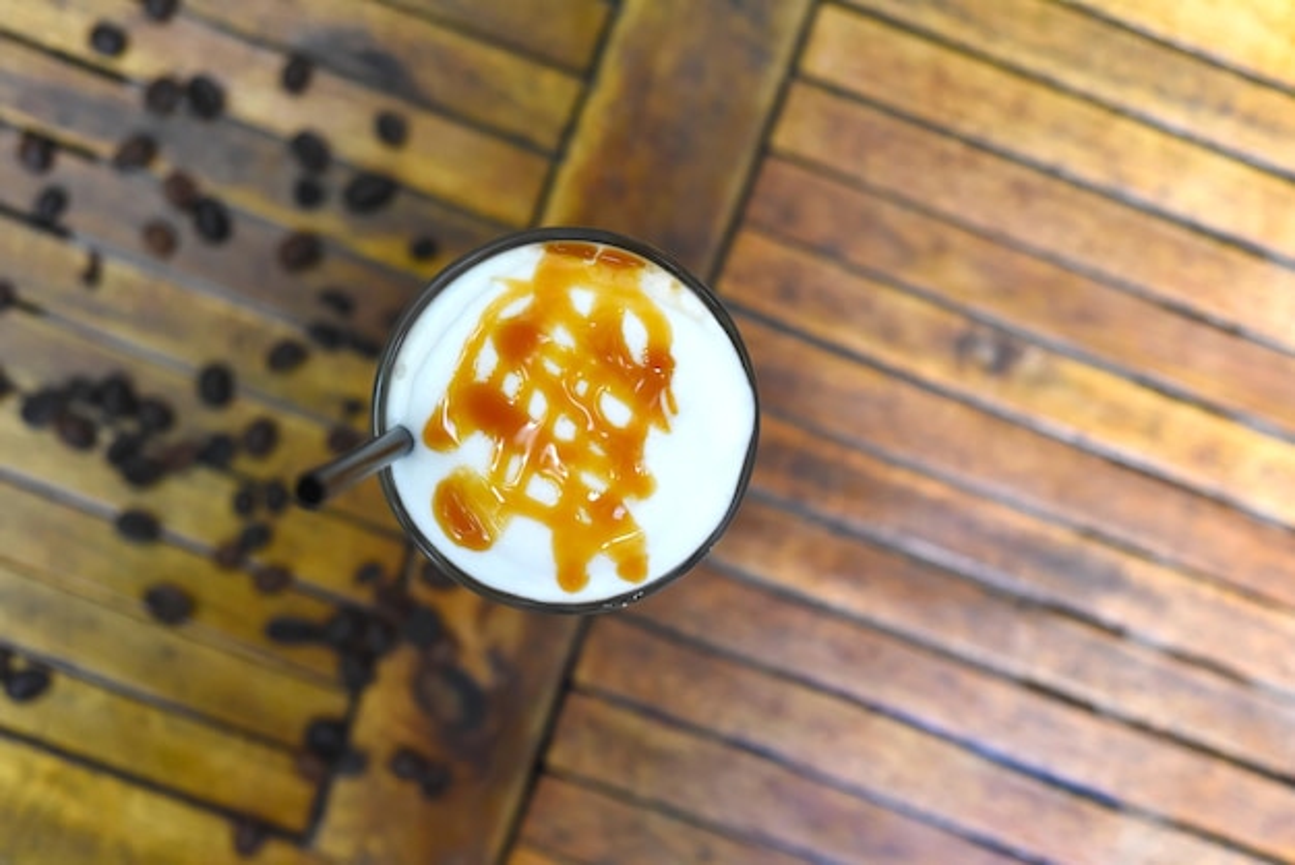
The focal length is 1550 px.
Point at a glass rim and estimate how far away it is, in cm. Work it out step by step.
Position in the image: (449, 280)
Opposite edges: (557, 226), (557, 611)
Apparent span = 611 - 226 = 385 px
Real span: about 8.3 cm
Depth = focal length * real span / apparent span = 1550 * 8.3 / 385 = 33.4 cm
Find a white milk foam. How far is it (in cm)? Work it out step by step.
Position in the image: (671, 454)
Opposite edges: (385, 412), (745, 454)
Apparent span = sqrt((745 - 385)^2 + (454 - 412)^2) = 362 px
Real span: about 7.6 cm
Depth = focal length * real span / apparent span = 1550 * 7.6 / 362 = 32.5 cm
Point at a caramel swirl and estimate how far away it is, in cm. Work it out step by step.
Position in the image: (559, 412)
Opposite edges: (559, 582), (588, 247)
Apparent span = sqrt((588 - 559)^2 + (582 - 247)^2) = 336 px
Real span: about 6.9 cm
Depth = focal length * real span / apparent span = 1550 * 6.9 / 336 = 31.8 cm
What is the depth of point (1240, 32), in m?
0.439
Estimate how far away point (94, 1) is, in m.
0.435
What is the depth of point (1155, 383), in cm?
44.0
